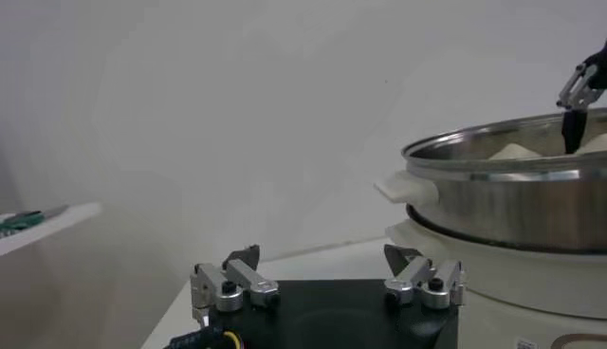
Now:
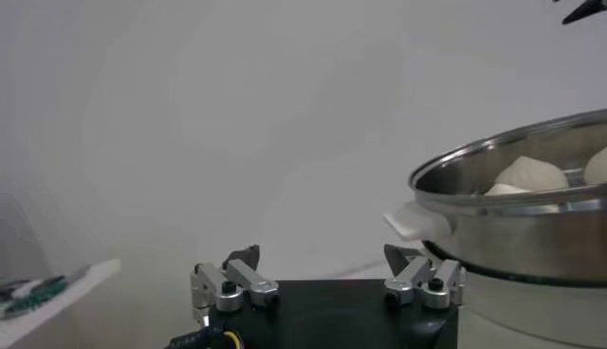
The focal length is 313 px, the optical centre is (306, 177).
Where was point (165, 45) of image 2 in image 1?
out of view
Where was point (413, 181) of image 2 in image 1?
[407, 153]
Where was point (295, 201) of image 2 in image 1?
[284, 169]
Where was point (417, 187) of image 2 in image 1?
[410, 155]
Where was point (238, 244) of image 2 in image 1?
[222, 205]
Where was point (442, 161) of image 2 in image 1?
[437, 141]
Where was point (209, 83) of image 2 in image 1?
[212, 38]
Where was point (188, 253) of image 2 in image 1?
[170, 208]
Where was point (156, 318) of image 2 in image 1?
[130, 269]
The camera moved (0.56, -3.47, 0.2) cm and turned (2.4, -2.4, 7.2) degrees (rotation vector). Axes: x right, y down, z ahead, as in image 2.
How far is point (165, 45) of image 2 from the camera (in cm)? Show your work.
In image 1: out of view, so can't triangulate
Depth ≈ 60.7 cm
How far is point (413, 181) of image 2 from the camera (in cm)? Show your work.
In image 1: (407, 153)
Lens distortion: small
Without the rotation = (407, 153) rotated by (-2.4, 2.4, -7.2) degrees = (418, 152)
Disparity in y = 152 - 181 = -29 px
Pixels from centre = 152 - 177 = -25 px
Depth = (focal length · move down - pixels from centre · move ahead) / disparity = (313 · (-3.47) - (-25) · 0.2) / (-29) = (-1086.11 - (-5)) / (-29) = -1081.11 / (-29) = 37.3 cm
